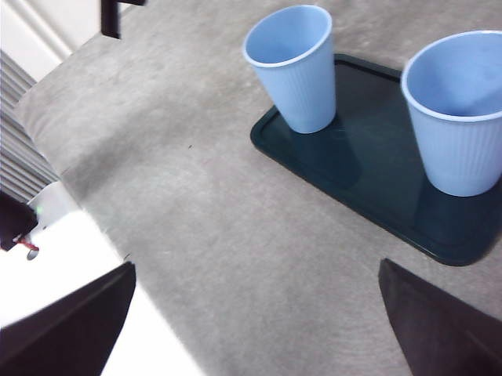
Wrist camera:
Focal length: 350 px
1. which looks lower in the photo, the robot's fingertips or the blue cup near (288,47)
the robot's fingertips
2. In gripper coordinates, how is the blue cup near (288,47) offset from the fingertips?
right: 3.2 cm / up: 7.4 cm / forward: 29.2 cm
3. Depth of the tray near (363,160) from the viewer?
35.0 cm
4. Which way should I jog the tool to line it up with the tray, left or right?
right
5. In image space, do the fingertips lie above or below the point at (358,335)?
above
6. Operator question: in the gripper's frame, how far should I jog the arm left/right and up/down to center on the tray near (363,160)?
right: 10.4 cm / down: 3.0 cm
